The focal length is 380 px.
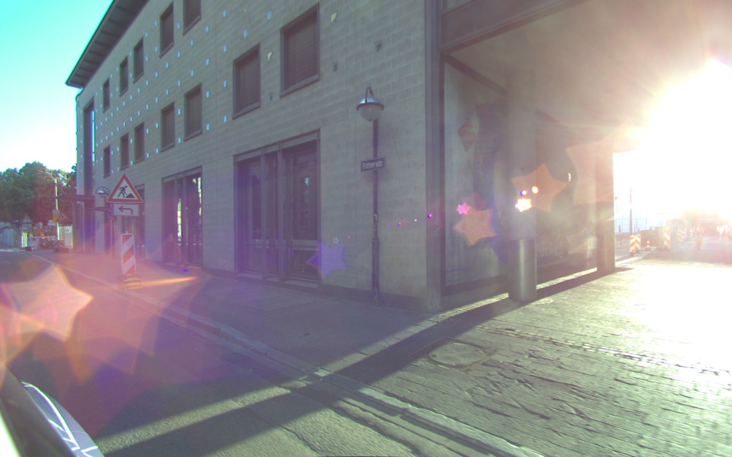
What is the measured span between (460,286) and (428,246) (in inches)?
43.1

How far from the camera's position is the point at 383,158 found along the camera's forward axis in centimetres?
661

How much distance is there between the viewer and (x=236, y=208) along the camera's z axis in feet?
35.0

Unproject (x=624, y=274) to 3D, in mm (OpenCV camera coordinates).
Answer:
(8032, 1385, 11561)

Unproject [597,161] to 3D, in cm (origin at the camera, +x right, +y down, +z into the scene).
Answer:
(752, -203, 1204)

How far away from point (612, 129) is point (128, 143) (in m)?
20.9

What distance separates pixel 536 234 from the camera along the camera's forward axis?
23.1 feet

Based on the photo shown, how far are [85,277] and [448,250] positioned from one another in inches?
509

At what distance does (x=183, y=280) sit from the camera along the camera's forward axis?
11.3 meters

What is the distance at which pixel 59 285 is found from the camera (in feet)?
36.8

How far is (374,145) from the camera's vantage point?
666cm

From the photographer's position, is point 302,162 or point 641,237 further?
point 641,237

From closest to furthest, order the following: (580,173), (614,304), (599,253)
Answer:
1. (614,304)
2. (580,173)
3. (599,253)

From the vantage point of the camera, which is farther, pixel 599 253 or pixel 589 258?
pixel 599 253

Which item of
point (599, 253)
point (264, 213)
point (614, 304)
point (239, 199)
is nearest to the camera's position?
point (614, 304)

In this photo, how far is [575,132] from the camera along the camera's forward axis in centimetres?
1171

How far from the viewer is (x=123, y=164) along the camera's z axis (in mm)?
19215

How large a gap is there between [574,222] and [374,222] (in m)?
7.62

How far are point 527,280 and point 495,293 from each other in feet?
2.41

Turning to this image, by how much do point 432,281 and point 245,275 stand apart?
611 cm

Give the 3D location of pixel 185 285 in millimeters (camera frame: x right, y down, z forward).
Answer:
(-4678, 1509, 10148)

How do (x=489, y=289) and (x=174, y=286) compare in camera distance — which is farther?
(x=174, y=286)

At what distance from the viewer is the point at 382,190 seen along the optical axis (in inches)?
265
